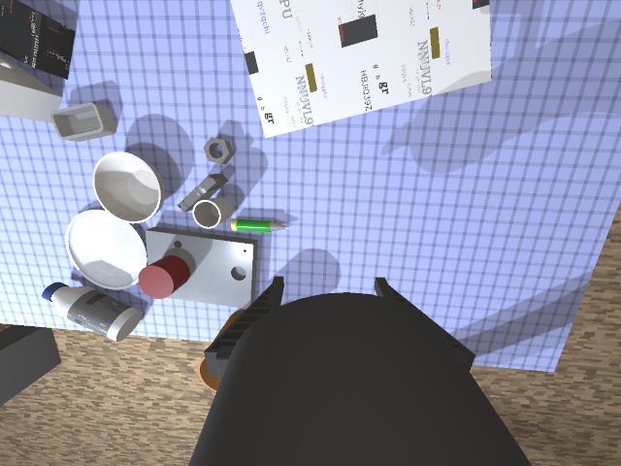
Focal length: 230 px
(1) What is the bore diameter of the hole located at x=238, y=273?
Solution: Approximately 2.4cm
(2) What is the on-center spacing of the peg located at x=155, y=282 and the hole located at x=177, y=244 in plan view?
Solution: Approximately 4.5cm
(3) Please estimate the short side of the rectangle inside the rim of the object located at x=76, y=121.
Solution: Approximately 3.0cm
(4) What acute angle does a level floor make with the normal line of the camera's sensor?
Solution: Approximately 74°
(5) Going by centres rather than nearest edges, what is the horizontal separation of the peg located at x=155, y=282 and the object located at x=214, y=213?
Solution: Approximately 12.3cm
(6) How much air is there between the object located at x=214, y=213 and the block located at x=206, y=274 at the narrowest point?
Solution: Approximately 2.4cm
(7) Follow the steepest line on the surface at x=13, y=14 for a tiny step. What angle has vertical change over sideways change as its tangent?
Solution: Approximately 0°
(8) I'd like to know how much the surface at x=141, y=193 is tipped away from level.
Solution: Approximately 0°
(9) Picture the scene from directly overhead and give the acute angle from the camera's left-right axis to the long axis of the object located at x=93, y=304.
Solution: Approximately 27°
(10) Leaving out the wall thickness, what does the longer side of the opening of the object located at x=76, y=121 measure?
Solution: Approximately 6.4cm
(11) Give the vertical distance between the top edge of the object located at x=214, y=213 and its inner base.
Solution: Approximately 4.4cm
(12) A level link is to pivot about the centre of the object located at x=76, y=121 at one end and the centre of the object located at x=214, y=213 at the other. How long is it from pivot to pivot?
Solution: Approximately 22.0cm
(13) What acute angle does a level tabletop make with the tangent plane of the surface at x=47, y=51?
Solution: Approximately 90°
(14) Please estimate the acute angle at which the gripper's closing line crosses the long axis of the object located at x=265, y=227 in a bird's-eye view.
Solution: Approximately 2°
